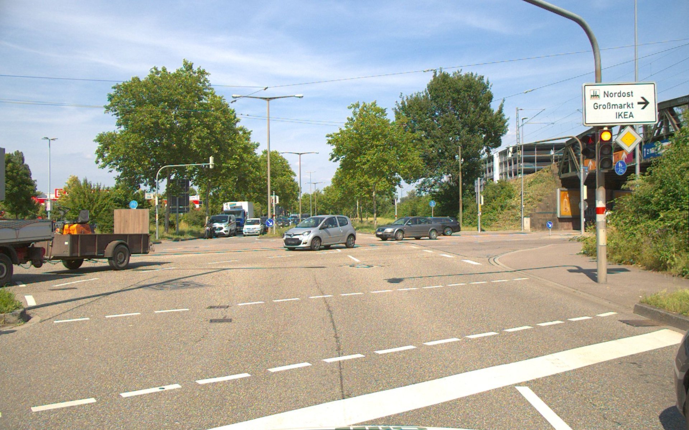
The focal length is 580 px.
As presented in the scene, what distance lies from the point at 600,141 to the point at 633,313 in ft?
153

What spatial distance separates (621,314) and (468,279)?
4.71 m

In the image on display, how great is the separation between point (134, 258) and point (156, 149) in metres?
31.6

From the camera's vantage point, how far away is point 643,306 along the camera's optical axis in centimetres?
892

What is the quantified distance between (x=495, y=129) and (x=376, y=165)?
17.5 m

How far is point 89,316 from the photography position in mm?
8593

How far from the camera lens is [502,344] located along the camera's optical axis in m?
6.72

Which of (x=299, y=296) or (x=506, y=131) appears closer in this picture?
(x=299, y=296)

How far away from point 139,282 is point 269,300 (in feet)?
13.9

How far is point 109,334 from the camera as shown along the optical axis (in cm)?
723

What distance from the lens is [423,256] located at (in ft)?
66.7

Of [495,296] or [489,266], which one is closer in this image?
[495,296]

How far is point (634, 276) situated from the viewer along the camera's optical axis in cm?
1347

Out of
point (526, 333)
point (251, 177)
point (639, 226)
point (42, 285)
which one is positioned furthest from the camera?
point (251, 177)

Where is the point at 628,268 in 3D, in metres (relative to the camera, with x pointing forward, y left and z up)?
(15.14, -7.29, -1.43)

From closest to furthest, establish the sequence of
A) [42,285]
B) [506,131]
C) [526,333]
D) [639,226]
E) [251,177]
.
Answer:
[526,333] < [42,285] < [639,226] < [506,131] < [251,177]

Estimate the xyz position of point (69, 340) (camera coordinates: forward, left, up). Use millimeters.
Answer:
(6885, 3335, -1469)

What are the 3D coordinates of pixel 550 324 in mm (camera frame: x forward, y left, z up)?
(7928, -2741, -1478)

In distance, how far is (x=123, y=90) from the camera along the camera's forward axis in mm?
45747

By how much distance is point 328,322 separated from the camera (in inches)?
322

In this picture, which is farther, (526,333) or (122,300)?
(122,300)

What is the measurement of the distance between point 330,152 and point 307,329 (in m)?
53.0

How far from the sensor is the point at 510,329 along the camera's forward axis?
25.0 ft
